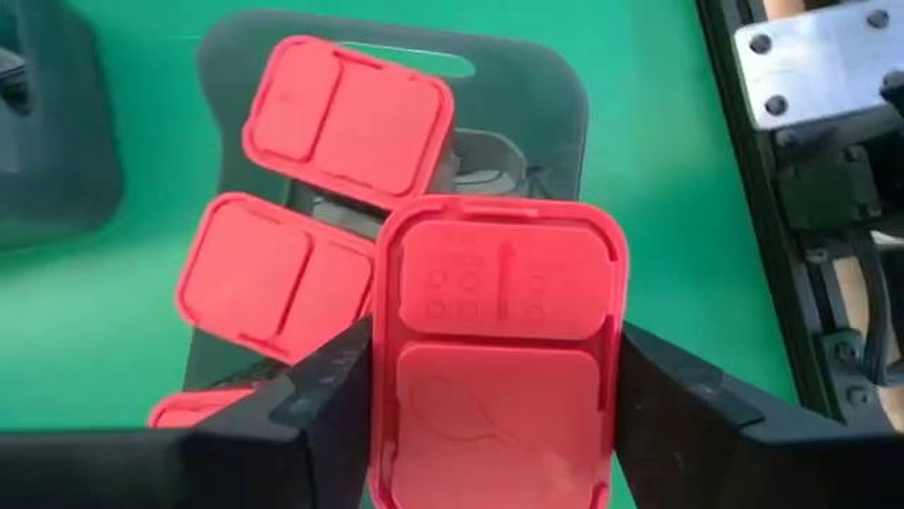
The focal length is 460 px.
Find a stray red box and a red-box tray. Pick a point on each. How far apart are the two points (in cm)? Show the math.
Stray red box: at (277, 275), depth ~ 15.3 cm
Red-box tray: at (349, 119), depth ~ 15.5 cm
Difference across the image ~ 5.8 cm
Depth difference = 15.5 - 15.3 = 0.2 cm
Total distance = sqrt(difference across the image**2 + depth difference**2) = sqrt(5.8**2 + 0.2**2) = 5.8 cm
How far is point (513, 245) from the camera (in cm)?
8.5
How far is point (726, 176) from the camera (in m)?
0.241
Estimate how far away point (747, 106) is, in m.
0.225
